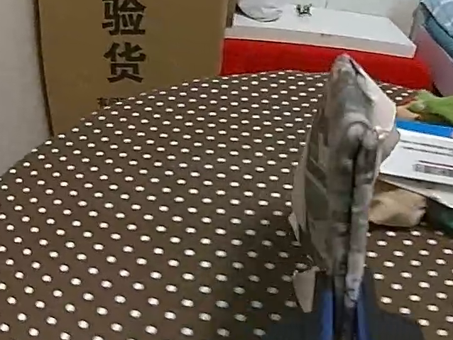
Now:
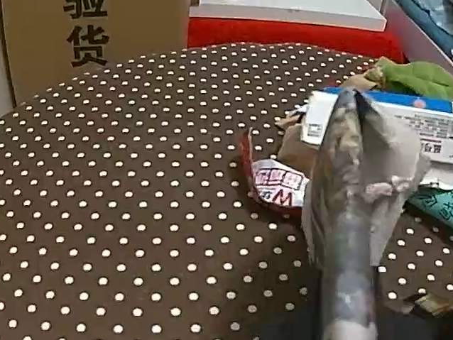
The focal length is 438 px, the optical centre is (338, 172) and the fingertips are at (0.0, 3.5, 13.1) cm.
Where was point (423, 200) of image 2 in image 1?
out of view
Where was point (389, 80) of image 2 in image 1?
[430, 112]
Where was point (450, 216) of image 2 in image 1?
out of view
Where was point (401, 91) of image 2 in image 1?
[440, 122]
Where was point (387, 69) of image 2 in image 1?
[428, 101]
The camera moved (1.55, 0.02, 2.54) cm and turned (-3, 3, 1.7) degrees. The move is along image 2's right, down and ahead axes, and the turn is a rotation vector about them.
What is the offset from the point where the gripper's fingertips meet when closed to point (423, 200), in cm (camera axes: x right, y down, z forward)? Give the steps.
In image 1: out of view, so can't triangulate
Depth: about 24.8 cm
Right of the camera = (x - centre x) * depth / focal length = (423 - 338) * 24.8 / 438 = 4.8 cm
Down from the camera = (y - centre y) * depth / focal length = (200 - 172) * 24.8 / 438 = 1.6 cm
From the fingertips = (right, down, depth) - fingertips = (4.8, 1.6, 24.8) - (0.0, 3.5, 13.1) = (4.8, -1.9, 11.7) cm
Would closing now pinch that exact spot? no
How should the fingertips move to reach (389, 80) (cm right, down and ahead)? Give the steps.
In image 1: (430, 112)
Lens distortion: too large to triangulate
Depth: about 31.2 cm
Right of the camera: about 3.7 cm
Down from the camera: about -6.7 cm
From the fingertips = (right, down, depth) - fingertips = (3.7, -6.7, 31.2) - (0.0, 3.5, 13.1) = (3.7, -10.2, 18.1) cm
Would closing now pinch that exact spot? no
